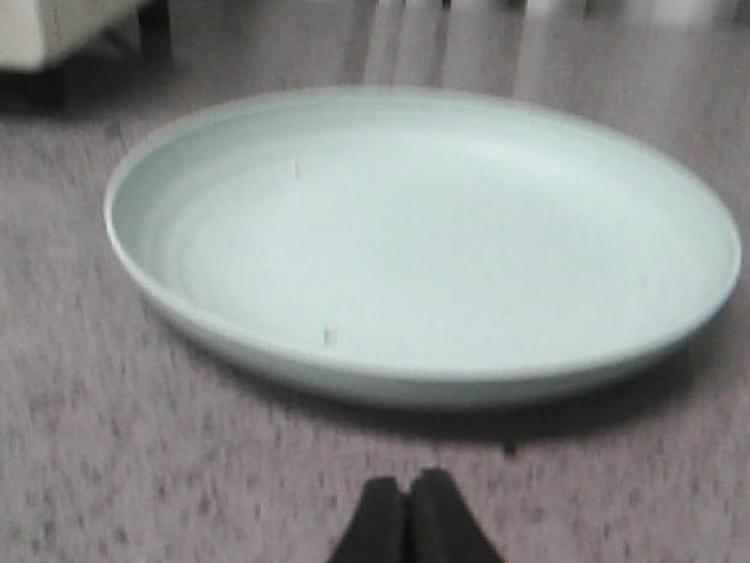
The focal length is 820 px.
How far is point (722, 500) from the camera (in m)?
0.198
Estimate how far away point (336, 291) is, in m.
0.257
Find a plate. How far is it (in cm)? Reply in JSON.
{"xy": [408, 248], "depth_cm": 28.4}
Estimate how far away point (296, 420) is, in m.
0.211
